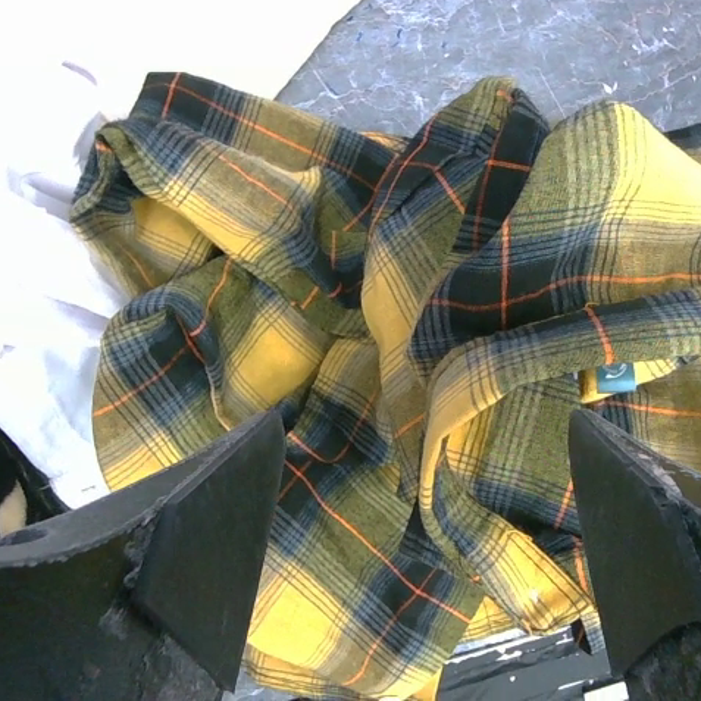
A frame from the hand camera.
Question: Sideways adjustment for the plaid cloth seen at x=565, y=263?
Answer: 52 mm to the right

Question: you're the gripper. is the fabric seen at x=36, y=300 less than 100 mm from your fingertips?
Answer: no

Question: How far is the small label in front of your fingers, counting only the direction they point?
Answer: 53 mm

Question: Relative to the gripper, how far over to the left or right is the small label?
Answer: 75 mm to the right

